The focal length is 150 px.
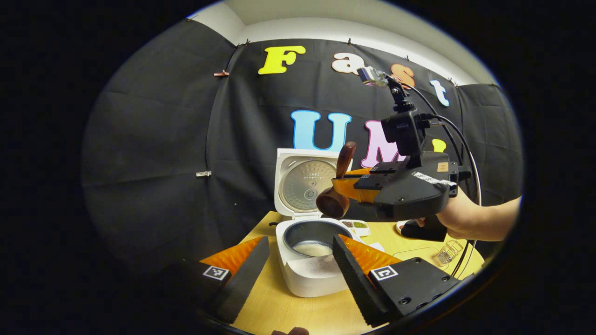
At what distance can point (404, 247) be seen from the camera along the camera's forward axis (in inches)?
17.32

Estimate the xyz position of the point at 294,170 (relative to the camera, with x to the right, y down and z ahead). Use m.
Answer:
(-0.010, 0.001, 0.423)

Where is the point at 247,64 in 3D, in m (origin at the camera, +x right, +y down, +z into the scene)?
(-0.350, -0.815, 0.727)

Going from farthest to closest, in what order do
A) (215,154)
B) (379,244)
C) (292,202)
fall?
(215,154)
(292,202)
(379,244)

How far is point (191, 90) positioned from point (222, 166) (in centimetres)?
56.7

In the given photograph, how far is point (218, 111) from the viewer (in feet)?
2.52

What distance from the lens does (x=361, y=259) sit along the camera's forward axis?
0.09 metres

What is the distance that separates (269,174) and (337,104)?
23.58 inches

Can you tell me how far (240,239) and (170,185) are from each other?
630 millimetres

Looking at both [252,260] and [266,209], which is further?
[266,209]

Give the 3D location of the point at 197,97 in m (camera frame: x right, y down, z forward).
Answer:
(-0.586, -0.475, 0.617)

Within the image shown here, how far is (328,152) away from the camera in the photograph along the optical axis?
43.8 cm

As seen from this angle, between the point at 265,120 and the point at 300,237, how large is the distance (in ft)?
2.31

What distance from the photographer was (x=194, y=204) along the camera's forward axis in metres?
0.70

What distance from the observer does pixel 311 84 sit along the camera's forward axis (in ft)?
2.41

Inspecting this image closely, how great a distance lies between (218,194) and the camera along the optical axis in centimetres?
83.8

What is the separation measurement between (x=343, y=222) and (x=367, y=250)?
678 mm

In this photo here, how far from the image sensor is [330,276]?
0.19m

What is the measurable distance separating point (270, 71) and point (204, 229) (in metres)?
1.22

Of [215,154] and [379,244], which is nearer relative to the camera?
[379,244]

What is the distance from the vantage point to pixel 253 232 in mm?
577

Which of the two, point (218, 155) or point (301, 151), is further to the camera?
point (218, 155)

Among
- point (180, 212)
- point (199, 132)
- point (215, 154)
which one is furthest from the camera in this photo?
point (215, 154)
